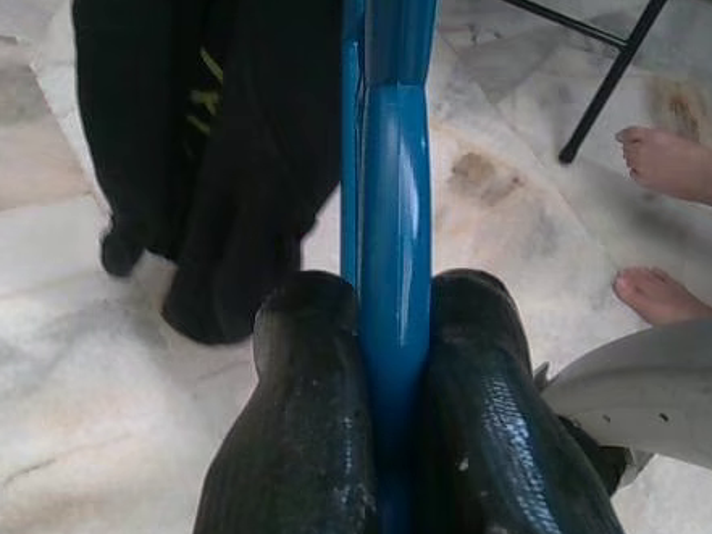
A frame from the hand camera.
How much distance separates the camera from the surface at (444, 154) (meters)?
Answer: 0.998
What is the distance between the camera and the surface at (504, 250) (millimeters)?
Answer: 950
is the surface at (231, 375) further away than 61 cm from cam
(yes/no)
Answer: yes
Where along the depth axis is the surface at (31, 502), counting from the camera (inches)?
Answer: 26.7
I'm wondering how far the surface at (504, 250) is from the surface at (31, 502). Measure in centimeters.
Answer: 69.2
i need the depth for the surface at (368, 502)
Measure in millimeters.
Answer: 60
